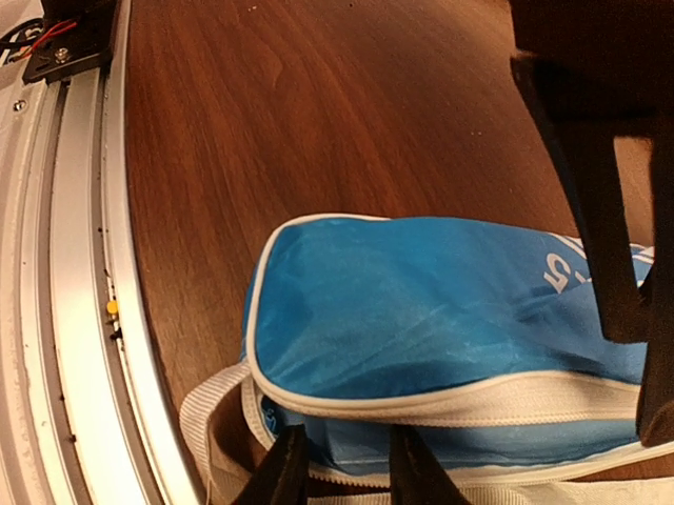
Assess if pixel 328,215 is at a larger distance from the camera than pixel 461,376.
Yes.

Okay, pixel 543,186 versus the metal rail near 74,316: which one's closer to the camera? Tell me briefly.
That's the metal rail near 74,316.

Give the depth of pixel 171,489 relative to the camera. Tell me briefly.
About 0.092 m.

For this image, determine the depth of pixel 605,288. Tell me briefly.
Roughly 0.067 m.

